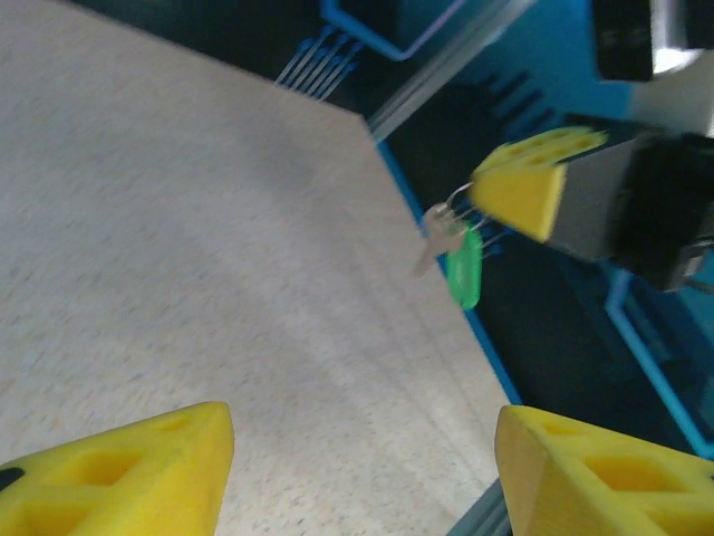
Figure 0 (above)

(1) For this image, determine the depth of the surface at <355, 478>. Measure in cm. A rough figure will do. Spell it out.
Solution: forty-three centimetres
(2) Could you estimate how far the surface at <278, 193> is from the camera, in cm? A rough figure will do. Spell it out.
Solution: fifty-nine centimetres
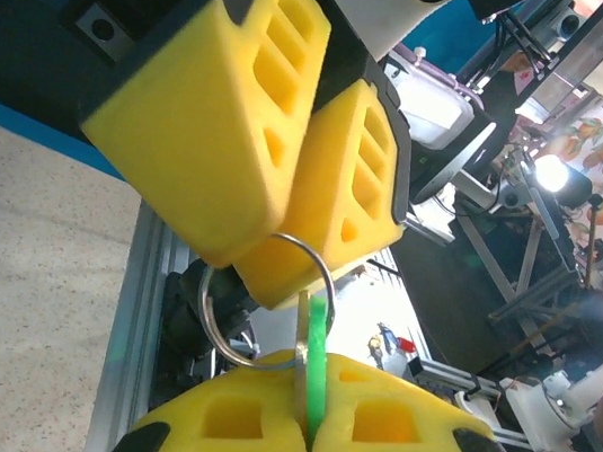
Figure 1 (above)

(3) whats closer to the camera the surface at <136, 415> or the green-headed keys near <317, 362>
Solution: the green-headed keys near <317, 362>
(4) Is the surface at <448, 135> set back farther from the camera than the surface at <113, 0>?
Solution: yep
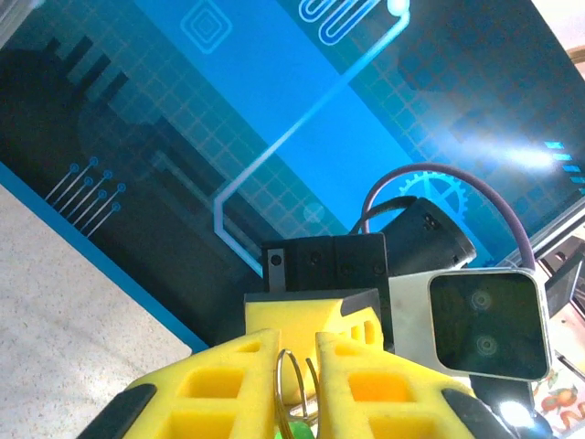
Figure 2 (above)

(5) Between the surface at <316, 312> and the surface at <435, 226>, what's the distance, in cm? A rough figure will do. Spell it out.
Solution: fourteen centimetres
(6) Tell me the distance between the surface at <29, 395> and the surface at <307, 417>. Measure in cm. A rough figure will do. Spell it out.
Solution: fifty-one centimetres
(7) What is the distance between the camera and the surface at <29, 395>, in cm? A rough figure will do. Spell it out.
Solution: forty-four centimetres
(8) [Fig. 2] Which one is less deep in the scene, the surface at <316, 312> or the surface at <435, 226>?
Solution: the surface at <316, 312>
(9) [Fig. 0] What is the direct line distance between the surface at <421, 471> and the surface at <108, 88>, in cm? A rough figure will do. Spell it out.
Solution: fifty-six centimetres
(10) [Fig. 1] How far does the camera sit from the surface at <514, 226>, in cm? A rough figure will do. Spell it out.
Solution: three hundred seventy-one centimetres
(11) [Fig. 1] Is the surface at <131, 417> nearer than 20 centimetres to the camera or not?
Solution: nope
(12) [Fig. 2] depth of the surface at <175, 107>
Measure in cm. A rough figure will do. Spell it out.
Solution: sixty-eight centimetres
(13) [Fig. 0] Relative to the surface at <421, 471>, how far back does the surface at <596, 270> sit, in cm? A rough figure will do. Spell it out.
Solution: twenty centimetres
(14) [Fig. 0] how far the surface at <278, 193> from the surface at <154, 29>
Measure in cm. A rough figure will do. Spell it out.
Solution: twenty-seven centimetres
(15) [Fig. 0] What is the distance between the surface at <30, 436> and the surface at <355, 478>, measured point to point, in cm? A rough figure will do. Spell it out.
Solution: twenty-eight centimetres
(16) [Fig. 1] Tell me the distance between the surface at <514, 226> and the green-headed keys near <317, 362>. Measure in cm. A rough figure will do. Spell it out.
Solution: four hundred seven centimetres
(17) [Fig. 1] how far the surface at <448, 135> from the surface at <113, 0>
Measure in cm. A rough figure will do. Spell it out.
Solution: thirty-six centimetres
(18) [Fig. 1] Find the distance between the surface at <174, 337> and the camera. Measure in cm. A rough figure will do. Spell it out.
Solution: fifty-two centimetres
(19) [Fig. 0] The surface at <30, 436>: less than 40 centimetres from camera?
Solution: yep
